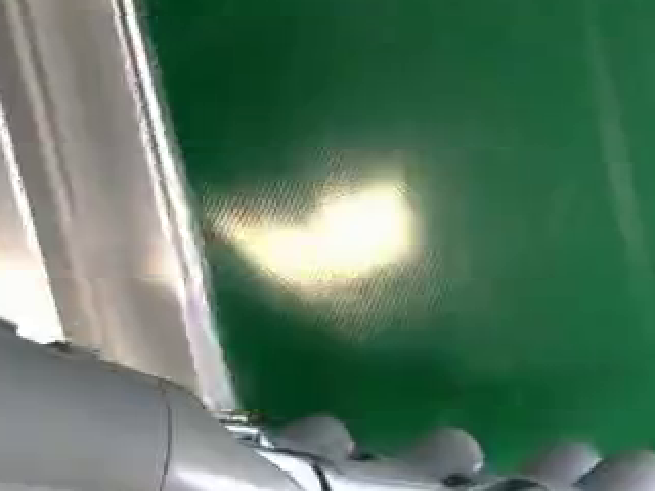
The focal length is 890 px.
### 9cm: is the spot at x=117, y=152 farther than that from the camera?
yes

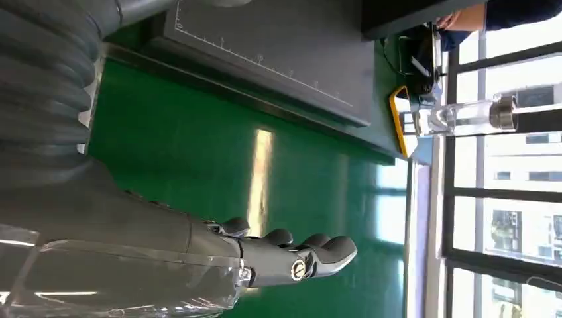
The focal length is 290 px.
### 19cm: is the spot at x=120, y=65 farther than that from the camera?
yes

